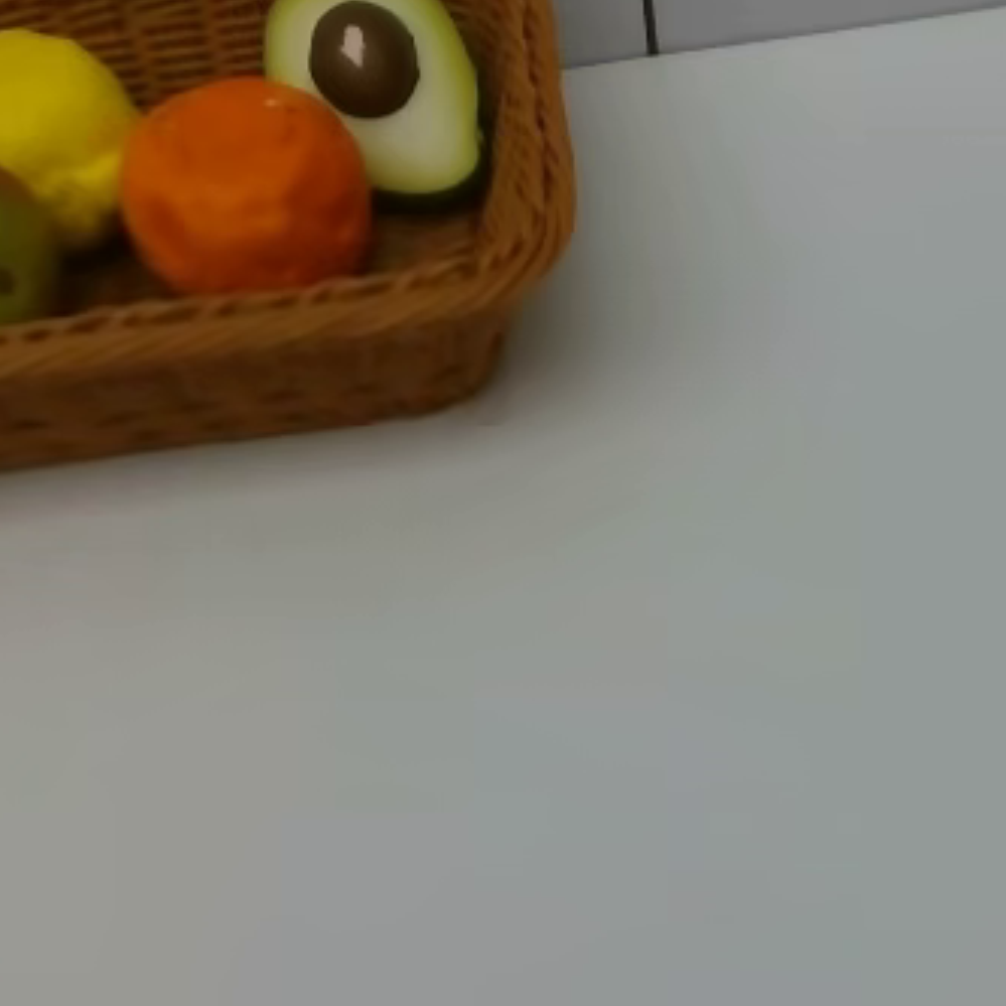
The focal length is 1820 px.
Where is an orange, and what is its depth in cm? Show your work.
Location: (249, 194)
Opposite edges: (122, 185), (367, 185)
Size in the image = 367 - 122 = 245 px
Real size ≈ 6.9 cm
Distance = focal length · real size / size in the image = 1820 · 6.9 / 245 = 51.3 cm
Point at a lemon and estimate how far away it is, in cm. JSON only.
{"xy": [19, 101], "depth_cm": 53.4}
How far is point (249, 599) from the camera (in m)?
0.510
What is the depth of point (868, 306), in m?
0.567
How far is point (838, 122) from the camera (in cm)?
63.5
